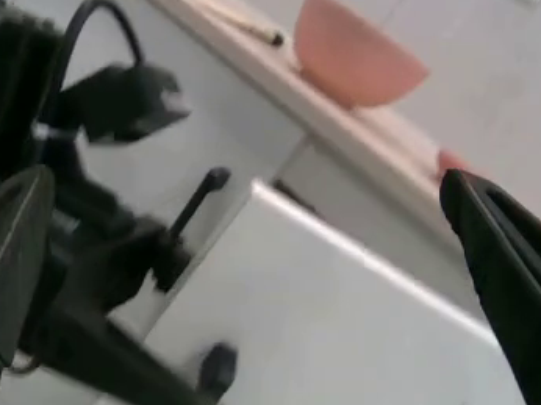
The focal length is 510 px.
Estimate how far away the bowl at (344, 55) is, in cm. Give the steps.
Real size ≈ 12.4 cm
Edges: (298, 20), (399, 98)
Size in the image = √((399 - 298)² + (98 - 20)²) = 128 px
Distance from the camera = focal length · real size / size in the image = 510 · 12.4 / 128 = 49.4 cm
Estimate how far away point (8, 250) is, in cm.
9.6
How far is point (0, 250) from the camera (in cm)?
9.4
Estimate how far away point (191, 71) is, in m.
0.482
